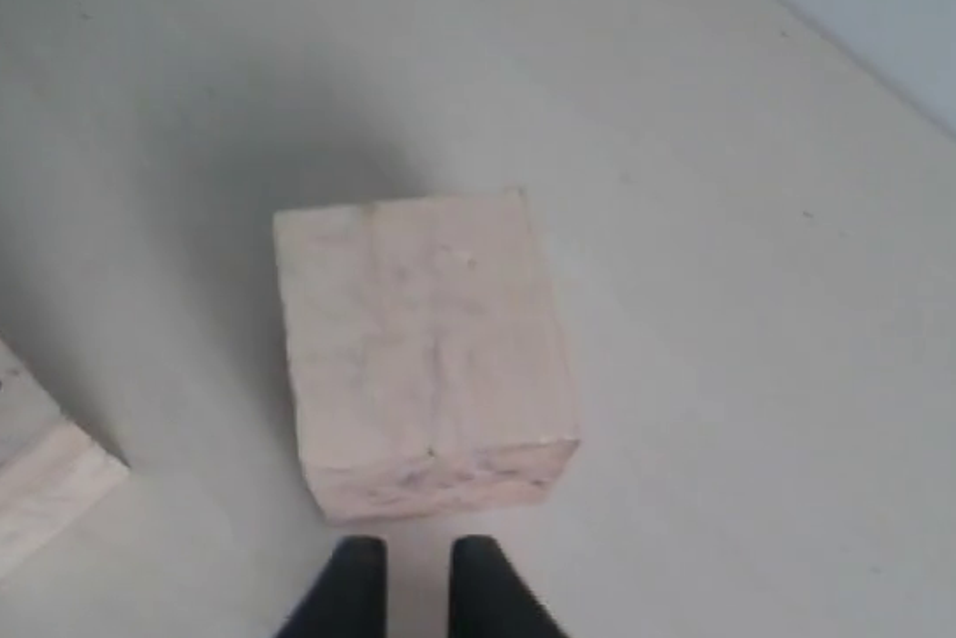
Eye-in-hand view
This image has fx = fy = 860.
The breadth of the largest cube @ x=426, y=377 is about 7 centimeters.
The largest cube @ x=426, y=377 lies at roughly 23 centimeters from the camera.
